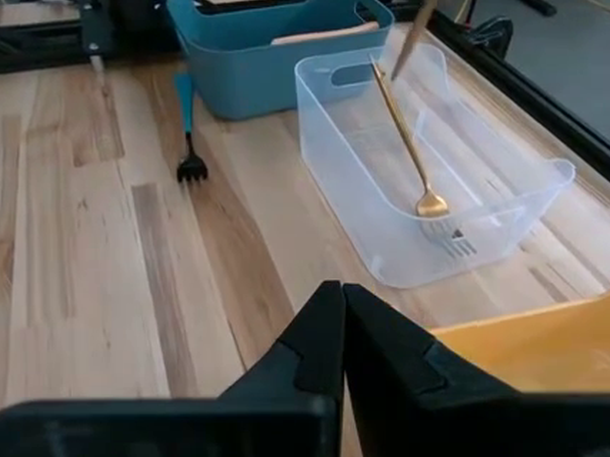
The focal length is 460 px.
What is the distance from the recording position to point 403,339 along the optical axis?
7.5 cm

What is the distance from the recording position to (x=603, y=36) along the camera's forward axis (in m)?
2.602

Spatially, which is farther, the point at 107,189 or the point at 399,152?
the point at 399,152

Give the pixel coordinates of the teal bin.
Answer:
[266,42]

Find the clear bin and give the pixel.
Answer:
(439, 177)

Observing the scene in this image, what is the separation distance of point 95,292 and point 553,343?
0.989ft

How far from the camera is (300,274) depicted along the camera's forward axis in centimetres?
33.6

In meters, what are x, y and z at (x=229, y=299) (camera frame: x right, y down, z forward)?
(-0.052, 0.048, 0.319)

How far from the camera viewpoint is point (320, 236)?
14.24 inches

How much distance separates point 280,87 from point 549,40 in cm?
266.6

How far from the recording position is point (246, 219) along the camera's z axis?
36.9 centimetres

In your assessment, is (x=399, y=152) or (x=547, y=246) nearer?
(x=547, y=246)

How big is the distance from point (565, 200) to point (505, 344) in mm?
191

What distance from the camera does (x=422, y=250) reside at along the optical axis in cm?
29.6

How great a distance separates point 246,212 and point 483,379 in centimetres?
32.2

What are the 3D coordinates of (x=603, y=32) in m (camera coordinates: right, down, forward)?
(1.734, -1.141, 2.645)

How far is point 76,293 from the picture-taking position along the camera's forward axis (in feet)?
1.031

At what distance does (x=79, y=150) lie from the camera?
41.4 cm

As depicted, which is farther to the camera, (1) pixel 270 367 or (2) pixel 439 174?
(2) pixel 439 174
